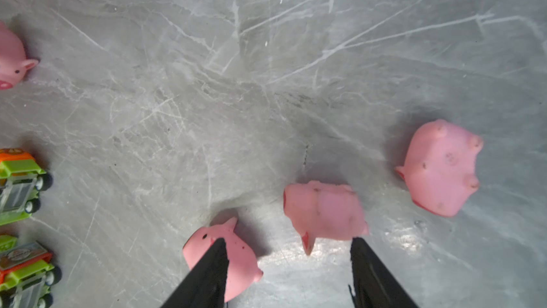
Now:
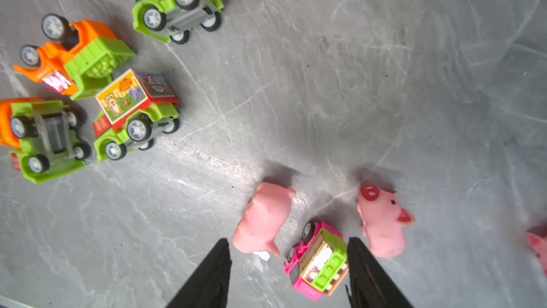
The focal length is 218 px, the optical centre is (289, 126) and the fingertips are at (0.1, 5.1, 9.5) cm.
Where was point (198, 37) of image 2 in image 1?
[44, 197]
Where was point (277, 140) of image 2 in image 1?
[126, 236]
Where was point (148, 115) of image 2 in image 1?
[7, 285]
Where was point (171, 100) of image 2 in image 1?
[40, 258]
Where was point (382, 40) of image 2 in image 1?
[150, 108]
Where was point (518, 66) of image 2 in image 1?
[257, 43]
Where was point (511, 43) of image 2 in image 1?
[238, 33]
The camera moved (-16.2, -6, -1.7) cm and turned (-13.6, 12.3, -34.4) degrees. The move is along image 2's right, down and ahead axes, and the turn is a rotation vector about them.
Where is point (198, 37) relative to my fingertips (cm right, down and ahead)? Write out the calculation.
In image 1: (44, 197)
Lens distortion: small
With the camera's turn undone = (44, 197) rotated by (13.6, -12.3, 34.4) degrees = (-91, -66)
Shift in x = -91 − 198 = -289 px
Pixels from centre = -91 − 289 = -380 px
Depth = (focal length × move right − pixels from centre × move ahead) ÷ shift = (218 × (-16.2) − (-380) × (-1.7)) ÷ (-289) = (-3531.6 − 646) ÷ (-289) = -4177.6 ÷ (-289) = 14.5 cm
Right of the camera ≈ -6.1 cm
Down from the camera ≈ -5.6 cm
Offset = (right, down, depth) − fingertips = (-6.1, -5.6, 14.5) − (0.1, 5.1, 9.5) = (-6.2, -10.7, 5.0) cm
Between the fingers? no
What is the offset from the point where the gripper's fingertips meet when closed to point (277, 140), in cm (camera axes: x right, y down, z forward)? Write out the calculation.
In image 1: (126, 236)
Lens distortion: small
With the camera's turn undone = (126, 236) rotated by (13.6, -12.3, 34.4) degrees = (20, 54)
Shift in x = 20 − 277 = -257 px
Pixels from centre = 20 − 289 = -269 px
Depth = (focal length × move right − pixels from centre × move ahead) ÷ shift = (218 × (-16.2) − (-269) × (-1.7)) ÷ (-257) = (-3531.6 − 457.3) ÷ (-257) = -3988.9 ÷ (-257) = 15.5 cm
Right of the camera = (x − centre x) × depth ÷ focal length = (277 − 289) × 15.5 ÷ 218 = -0.9 cm
Down from the camera = (y − centre y) × depth ÷ focal length = (140 − 126) × 15.5 ÷ 218 = 1.0 cm
Offset = (right, down, depth) − fingertips = (-0.9, 1.0, 15.5) − (0.1, 5.1, 9.5) = (-1.0, -4.1, 6.0) cm
Between the fingers? no
